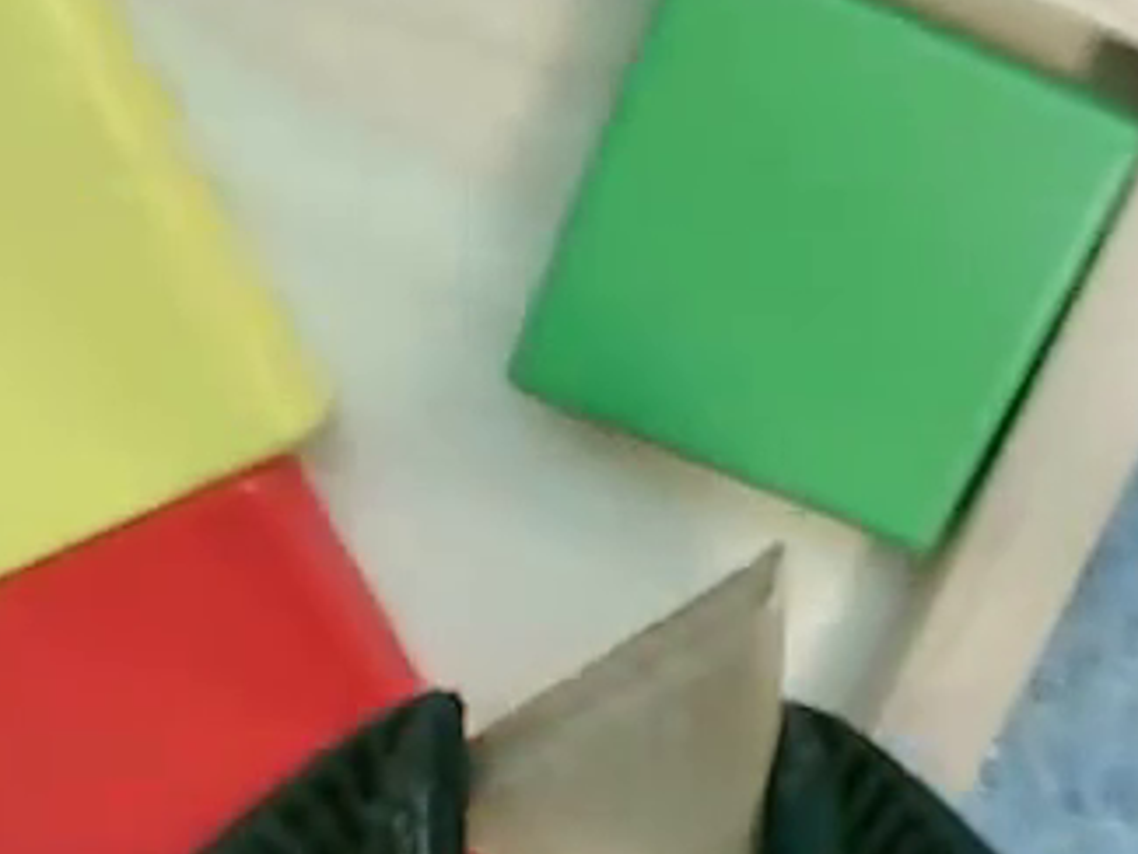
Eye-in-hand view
### If a laser pointer's dot moved from the tan triangle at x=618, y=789 to the green square on a screen displaying this picture, would it travel right or left?
(1) left
(2) right
2

### Which direction, left or right, would you tug the green square to get it farther from the middle of the image?
(1) left
(2) right
2

